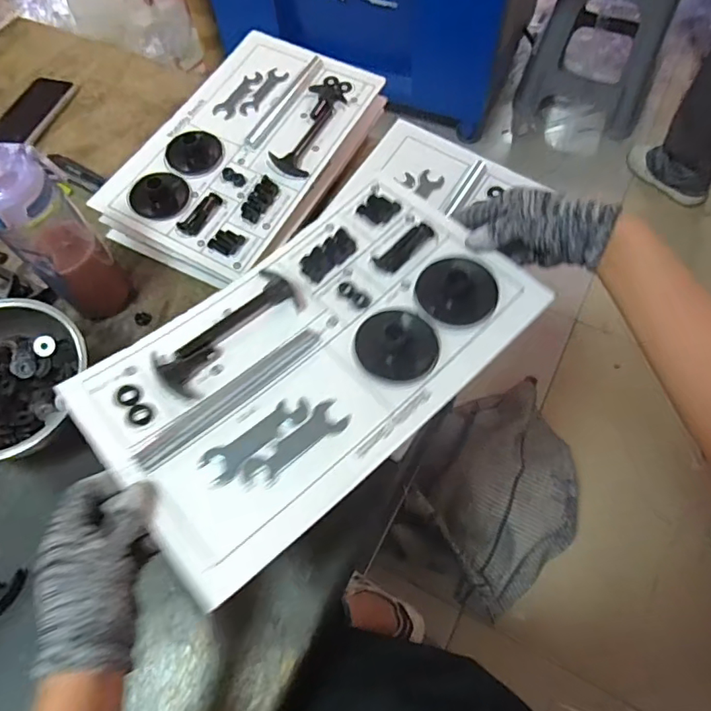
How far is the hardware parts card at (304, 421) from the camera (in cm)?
44.8
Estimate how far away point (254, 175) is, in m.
0.668
